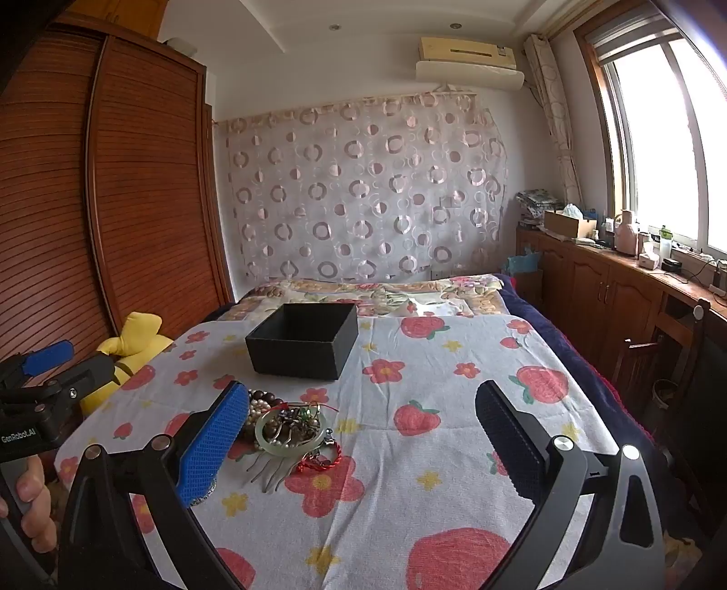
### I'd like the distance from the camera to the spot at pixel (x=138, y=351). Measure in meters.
Around 0.601m.

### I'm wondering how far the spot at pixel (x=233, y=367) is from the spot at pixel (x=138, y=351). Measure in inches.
Around 19.2in.

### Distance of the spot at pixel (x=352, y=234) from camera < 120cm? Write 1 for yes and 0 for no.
0

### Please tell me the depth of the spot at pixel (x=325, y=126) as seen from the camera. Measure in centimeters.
Around 184.6cm.

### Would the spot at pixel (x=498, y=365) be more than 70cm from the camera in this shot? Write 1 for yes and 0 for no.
0

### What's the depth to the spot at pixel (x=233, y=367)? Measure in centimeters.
Around 39.1cm.

